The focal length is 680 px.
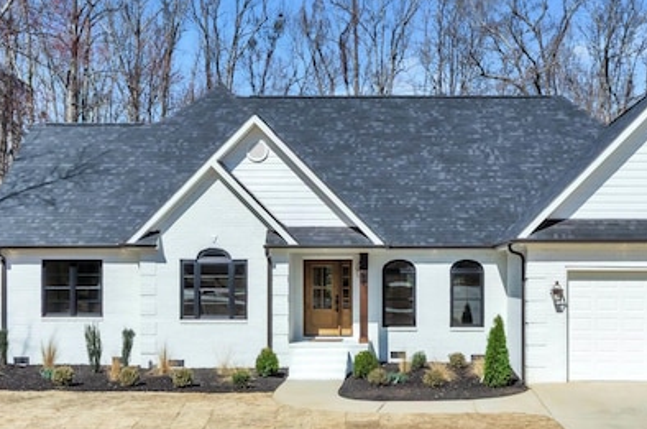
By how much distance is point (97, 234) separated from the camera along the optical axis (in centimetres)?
1831

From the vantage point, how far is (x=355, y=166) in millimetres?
19952

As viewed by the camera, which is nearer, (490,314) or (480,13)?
(490,314)

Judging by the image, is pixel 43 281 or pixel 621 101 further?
pixel 621 101

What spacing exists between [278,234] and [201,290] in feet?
7.77

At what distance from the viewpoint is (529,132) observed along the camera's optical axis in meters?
20.4

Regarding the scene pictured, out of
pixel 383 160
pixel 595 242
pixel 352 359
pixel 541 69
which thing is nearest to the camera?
pixel 595 242

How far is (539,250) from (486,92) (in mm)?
23783

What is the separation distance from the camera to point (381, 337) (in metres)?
17.3

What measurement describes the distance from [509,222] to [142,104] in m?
26.0

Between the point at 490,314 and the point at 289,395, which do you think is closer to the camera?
the point at 289,395

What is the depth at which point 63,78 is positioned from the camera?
35681mm

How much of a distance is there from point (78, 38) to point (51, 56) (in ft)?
5.40

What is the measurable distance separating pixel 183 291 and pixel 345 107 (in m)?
8.36

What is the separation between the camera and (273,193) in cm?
1777

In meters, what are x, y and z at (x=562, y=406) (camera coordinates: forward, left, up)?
(11.66, -4.28, -3.44)

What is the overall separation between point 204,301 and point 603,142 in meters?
10.2

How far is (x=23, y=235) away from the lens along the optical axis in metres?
18.6

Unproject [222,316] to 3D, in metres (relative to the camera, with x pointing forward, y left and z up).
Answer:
(16.89, 2.45, -2.51)

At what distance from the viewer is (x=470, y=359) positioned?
1694 cm

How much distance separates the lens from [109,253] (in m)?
18.1

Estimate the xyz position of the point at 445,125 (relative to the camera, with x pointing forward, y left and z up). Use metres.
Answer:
(20.96, -3.78, 2.73)

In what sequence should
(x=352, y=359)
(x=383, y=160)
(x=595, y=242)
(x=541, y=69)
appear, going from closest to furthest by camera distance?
(x=595, y=242)
(x=352, y=359)
(x=383, y=160)
(x=541, y=69)
